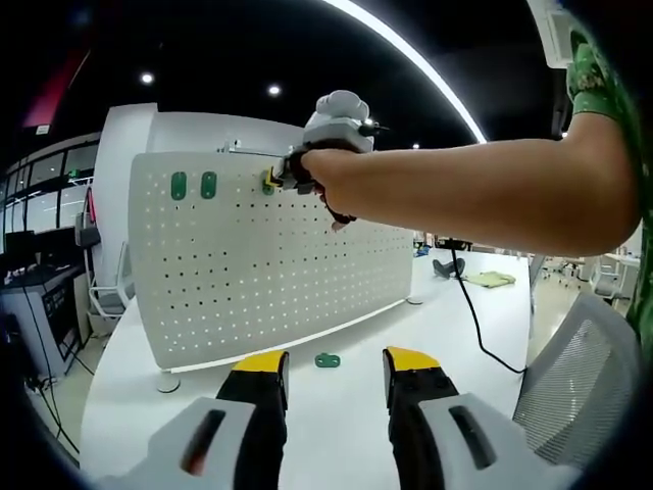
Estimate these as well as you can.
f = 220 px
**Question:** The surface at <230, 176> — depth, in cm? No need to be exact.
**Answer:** 31 cm

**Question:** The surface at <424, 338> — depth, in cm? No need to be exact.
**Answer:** 42 cm

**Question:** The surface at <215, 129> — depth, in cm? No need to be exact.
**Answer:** 221 cm

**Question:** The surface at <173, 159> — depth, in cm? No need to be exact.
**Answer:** 25 cm

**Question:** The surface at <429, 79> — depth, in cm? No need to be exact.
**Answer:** 158 cm

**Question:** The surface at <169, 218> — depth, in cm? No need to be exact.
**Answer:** 26 cm

